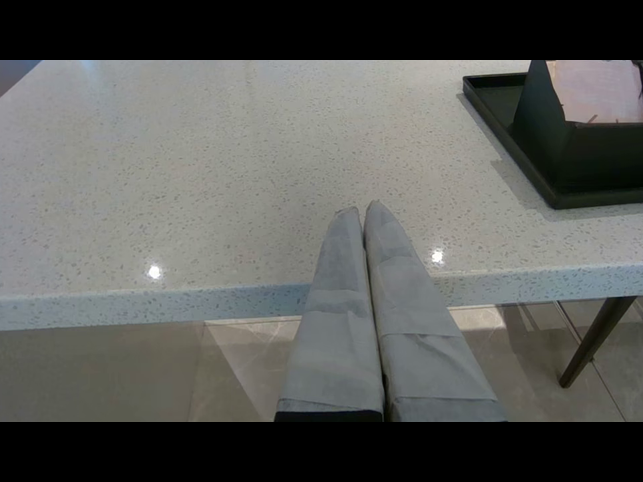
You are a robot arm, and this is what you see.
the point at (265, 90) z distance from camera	55.3 cm
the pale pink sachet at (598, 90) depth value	36.9 cm
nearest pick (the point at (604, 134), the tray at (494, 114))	the point at (604, 134)
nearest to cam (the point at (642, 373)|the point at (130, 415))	the point at (130, 415)
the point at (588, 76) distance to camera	37.4 cm
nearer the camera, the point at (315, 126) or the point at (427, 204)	the point at (427, 204)
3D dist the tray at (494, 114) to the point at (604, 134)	13.5 cm
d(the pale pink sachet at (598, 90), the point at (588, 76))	1.6 cm
